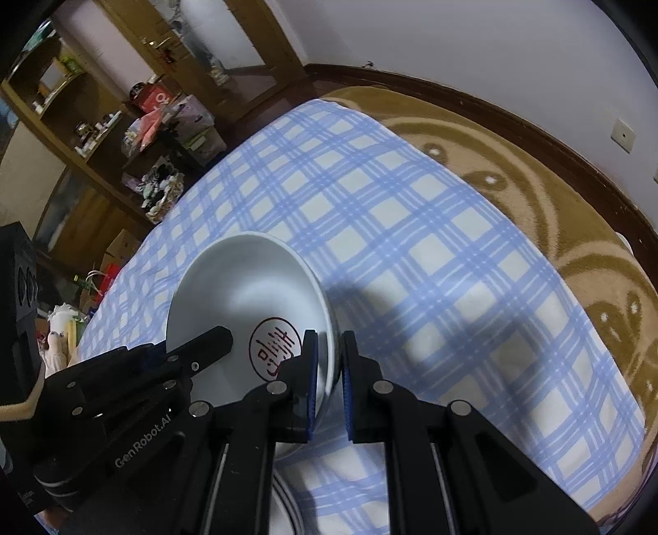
The distance between the camera and pixel 395,276 comes out to 20.0 centimeters.
The distance from the camera to pixel 231,242 is 12.6 centimeters.
Looking through the camera, pixel 123,219 is about 107.3 centimeters away.
The z-distance from the camera to pixel 532,171 is 19.6 centimeters.
Pixel 537,191 lies at a distance from pixel 532,171 of about 3.1 centimeters.
Pixel 330,139 and pixel 395,276 are 21.5 centimeters apart.
